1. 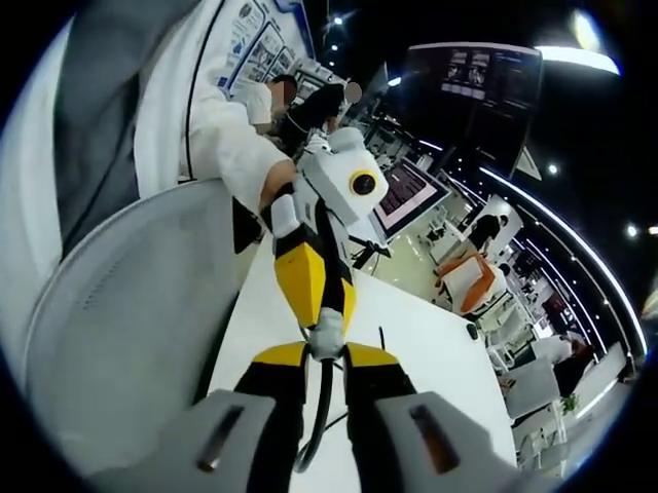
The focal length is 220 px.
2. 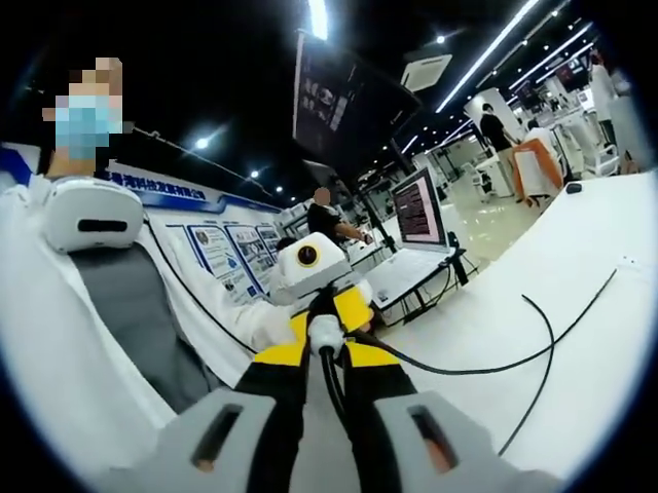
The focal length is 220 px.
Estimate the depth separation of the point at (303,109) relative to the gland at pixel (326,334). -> Roughly 56.1 cm.
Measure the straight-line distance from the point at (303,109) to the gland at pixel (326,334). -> roughly 79.2 cm
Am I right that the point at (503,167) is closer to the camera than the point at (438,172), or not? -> yes
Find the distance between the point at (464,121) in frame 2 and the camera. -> About 419.9 cm from the camera.
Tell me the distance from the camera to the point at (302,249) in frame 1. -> Approximately 13.0 cm.
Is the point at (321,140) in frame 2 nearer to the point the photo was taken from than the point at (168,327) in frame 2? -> no
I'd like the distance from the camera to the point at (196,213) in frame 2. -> The point at (196,213) in frame 2 sits about 236.2 cm away.
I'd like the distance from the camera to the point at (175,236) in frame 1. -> The depth is 21.2 cm.
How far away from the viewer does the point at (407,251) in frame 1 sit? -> Close to 348.7 cm.
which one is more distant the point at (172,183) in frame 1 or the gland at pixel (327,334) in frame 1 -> Farther: the point at (172,183) in frame 1
